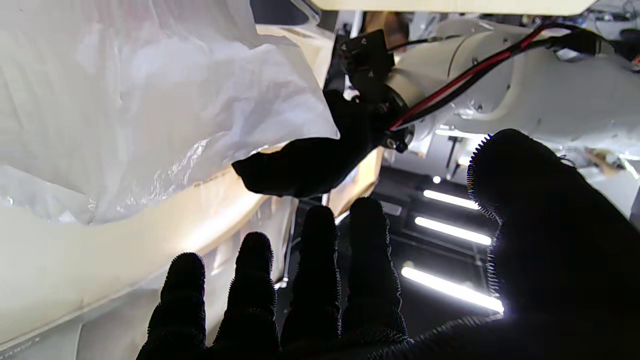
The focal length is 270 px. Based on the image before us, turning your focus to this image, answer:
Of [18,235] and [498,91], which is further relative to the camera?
[18,235]

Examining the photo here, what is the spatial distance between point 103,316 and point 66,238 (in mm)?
180

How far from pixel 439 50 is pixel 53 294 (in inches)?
22.04

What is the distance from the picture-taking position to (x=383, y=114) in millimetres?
244

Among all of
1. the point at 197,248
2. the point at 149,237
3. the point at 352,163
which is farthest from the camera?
the point at 197,248

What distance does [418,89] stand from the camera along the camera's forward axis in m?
0.240

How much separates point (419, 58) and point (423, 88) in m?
0.031

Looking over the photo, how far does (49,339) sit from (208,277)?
12.29 inches

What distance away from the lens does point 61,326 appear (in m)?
0.402

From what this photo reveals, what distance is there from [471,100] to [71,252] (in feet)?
1.725

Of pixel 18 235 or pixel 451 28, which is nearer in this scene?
pixel 451 28

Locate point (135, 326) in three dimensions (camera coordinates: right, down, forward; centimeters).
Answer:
(-36.3, 30.2, 56.2)

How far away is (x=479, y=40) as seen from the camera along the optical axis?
23.1cm

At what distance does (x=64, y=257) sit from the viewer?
0.371 metres

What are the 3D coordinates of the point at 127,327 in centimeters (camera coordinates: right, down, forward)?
(-36.7, 29.4, 54.3)

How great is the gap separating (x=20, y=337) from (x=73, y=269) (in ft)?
0.338

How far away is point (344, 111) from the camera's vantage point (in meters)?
0.221

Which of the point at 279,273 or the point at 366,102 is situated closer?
the point at 366,102

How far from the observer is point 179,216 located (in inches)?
21.35

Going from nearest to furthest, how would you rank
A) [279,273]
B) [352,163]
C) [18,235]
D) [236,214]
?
[352,163], [18,235], [236,214], [279,273]

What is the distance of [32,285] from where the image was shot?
0.346 m

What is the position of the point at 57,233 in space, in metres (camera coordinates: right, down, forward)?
(-0.336, 0.069, 0.357)

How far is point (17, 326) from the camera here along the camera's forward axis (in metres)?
0.347
